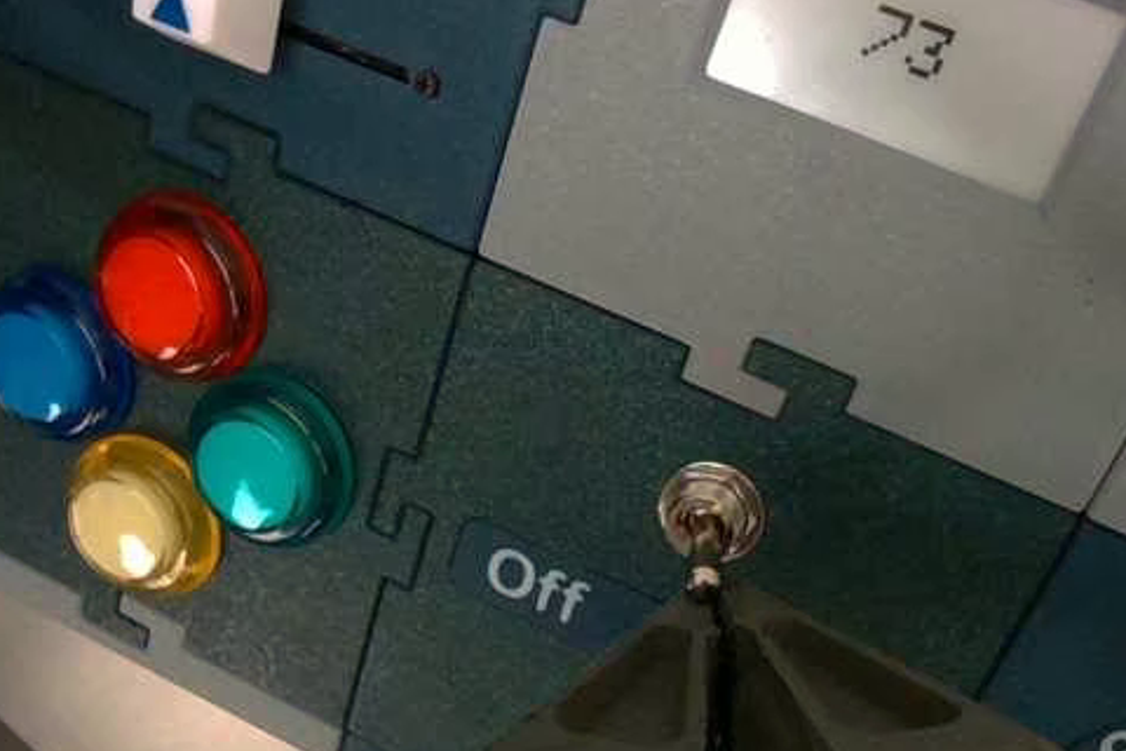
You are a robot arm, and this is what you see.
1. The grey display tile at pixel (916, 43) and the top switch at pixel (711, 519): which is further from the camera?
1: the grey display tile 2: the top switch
2
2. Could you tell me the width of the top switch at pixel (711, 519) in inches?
0.6 inches
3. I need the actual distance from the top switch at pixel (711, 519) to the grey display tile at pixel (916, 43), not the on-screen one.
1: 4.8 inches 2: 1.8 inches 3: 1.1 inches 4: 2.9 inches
4
